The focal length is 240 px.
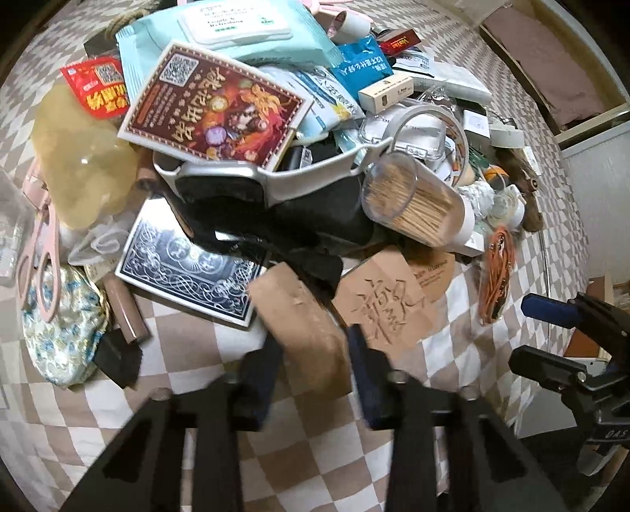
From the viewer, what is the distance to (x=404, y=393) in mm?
68

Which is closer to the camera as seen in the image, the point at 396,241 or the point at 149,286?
the point at 149,286

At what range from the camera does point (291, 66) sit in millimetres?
125

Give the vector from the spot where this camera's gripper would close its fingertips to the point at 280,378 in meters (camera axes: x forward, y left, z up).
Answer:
(0.017, 0.021, -0.038)

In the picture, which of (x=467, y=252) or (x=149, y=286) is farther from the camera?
(x=467, y=252)

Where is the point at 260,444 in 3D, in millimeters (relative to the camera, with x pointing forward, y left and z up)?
(133, 36, -122)

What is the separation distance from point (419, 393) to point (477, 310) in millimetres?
200

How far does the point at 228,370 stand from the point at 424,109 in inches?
9.21

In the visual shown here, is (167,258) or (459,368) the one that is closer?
(167,258)

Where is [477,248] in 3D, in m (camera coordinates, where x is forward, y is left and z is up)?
(0.186, -0.153, 0.019)

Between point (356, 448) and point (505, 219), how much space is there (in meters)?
0.26

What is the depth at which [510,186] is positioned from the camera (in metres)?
0.19

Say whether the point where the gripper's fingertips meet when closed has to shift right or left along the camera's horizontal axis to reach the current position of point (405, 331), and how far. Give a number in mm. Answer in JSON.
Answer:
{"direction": "right", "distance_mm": 67}

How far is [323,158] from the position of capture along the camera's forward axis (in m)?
0.13

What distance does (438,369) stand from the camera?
0.19m

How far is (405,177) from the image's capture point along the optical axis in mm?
135

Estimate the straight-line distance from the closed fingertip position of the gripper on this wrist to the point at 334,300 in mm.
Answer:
32

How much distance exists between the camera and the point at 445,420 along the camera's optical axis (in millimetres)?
60

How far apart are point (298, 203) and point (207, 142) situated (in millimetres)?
59

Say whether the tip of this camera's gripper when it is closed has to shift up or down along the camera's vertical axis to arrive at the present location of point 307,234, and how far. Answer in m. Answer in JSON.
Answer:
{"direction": "up", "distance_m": 0.056}

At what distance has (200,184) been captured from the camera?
97 mm

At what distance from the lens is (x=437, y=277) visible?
7.48 inches

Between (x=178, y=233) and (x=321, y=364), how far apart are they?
105 mm

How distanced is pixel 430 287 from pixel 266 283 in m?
0.14

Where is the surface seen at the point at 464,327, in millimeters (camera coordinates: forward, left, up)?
(201, -151, -58)
